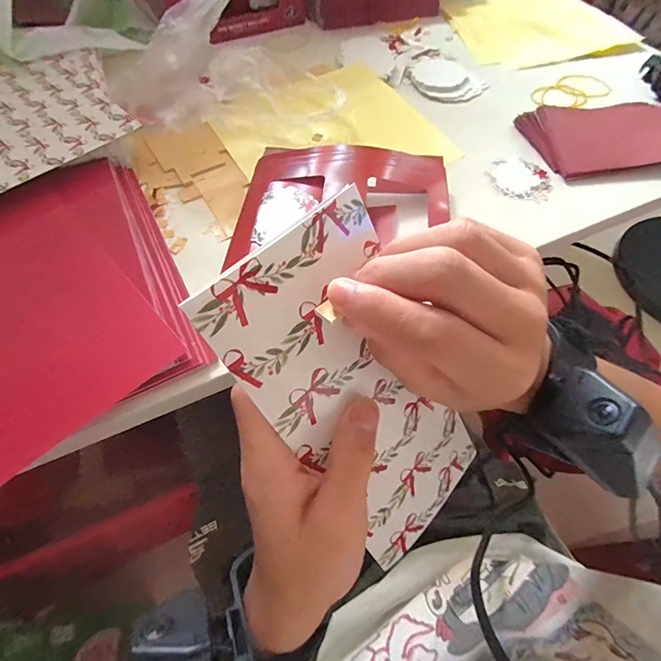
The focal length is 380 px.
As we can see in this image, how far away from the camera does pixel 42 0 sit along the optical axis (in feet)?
2.00

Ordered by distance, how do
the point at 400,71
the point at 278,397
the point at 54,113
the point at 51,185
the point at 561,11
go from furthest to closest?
the point at 561,11 > the point at 400,71 > the point at 54,113 > the point at 51,185 > the point at 278,397

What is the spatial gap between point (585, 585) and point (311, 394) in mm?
232

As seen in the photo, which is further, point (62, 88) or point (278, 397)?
point (62, 88)

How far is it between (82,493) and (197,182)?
468 mm

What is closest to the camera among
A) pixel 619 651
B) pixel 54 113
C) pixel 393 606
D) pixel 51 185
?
pixel 619 651

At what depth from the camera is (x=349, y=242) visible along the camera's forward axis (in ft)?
0.51

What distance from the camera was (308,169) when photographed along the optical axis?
372 mm

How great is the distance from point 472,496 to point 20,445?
1.235 feet

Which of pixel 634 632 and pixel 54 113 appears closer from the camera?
pixel 634 632

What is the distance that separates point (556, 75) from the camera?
0.51 meters

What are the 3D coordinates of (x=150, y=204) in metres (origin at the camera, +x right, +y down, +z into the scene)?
(-0.180, -0.125, 0.378)

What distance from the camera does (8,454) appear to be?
268mm

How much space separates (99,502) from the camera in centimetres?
54.9

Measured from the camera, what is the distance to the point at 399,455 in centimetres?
18.9

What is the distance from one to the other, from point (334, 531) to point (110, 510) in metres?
0.55

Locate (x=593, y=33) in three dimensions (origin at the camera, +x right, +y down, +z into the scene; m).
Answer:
(0.377, -0.425, 0.544)

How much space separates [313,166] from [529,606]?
0.39 meters

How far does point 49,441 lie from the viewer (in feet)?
0.95

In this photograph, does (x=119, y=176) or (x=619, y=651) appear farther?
(x=119, y=176)

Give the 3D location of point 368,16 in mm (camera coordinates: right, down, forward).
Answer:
(58, -477, 577)

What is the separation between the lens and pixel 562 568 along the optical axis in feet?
0.86

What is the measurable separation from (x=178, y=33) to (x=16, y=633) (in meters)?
0.60
